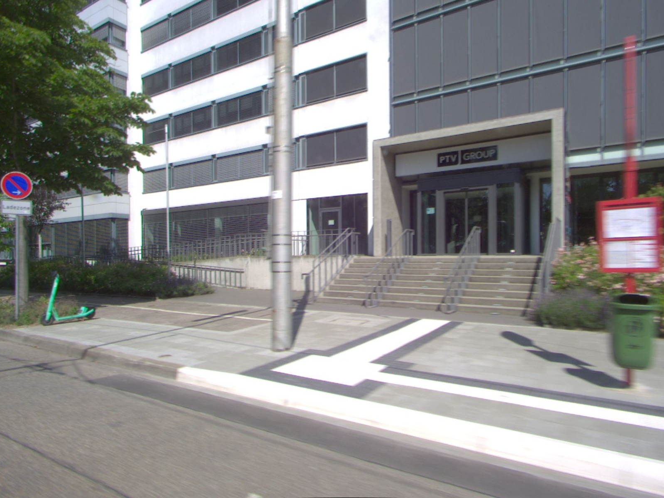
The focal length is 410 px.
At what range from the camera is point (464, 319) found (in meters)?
8.57

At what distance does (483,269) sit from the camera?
11.2 metres

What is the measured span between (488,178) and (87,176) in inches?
486

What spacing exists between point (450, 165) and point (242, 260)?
9.10m

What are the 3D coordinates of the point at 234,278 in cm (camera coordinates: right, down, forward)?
(-411, 121, 1746)

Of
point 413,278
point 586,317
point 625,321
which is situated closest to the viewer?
point 625,321

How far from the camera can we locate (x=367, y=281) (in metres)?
10.6

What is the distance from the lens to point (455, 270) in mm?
9908

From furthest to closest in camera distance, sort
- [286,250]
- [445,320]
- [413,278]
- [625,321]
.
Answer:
[413,278] > [445,320] > [286,250] > [625,321]

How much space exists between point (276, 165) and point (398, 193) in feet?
35.9

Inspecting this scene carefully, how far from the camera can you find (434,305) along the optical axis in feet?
33.0

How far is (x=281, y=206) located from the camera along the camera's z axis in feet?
20.4

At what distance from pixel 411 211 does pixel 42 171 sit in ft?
44.3

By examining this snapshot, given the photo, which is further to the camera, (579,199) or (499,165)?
(579,199)

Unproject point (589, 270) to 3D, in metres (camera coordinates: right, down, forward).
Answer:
(5.58, 0.45, 8.61)

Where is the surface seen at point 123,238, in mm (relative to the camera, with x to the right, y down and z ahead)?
(-14162, -665, 28206)

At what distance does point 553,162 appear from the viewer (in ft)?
39.5

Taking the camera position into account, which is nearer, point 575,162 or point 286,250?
point 286,250

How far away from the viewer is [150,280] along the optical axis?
48.2ft

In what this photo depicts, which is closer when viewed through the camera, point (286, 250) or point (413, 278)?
point (286, 250)

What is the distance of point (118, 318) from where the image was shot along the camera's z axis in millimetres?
10216

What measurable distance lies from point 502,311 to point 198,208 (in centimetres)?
2011

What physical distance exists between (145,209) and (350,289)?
2100cm
